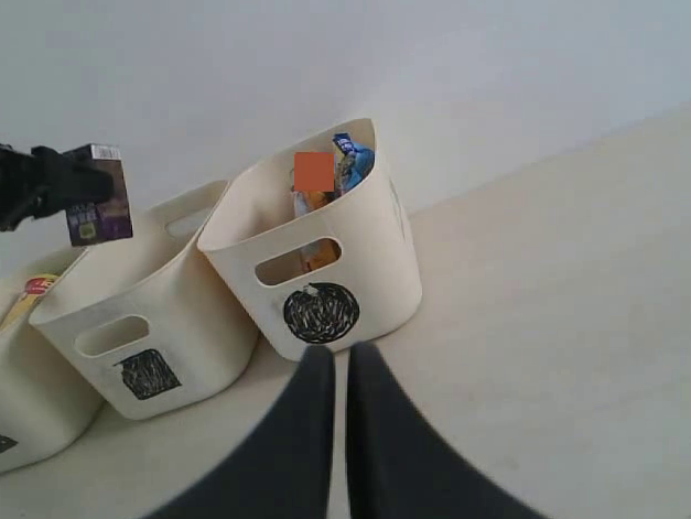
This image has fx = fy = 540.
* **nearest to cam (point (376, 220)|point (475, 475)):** point (475, 475)
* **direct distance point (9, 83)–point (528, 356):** 63 centimetres
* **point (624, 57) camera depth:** 59 centimetres
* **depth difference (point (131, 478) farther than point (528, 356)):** 9 centimetres
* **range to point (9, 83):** 62 centimetres
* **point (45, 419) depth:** 56 centimetres
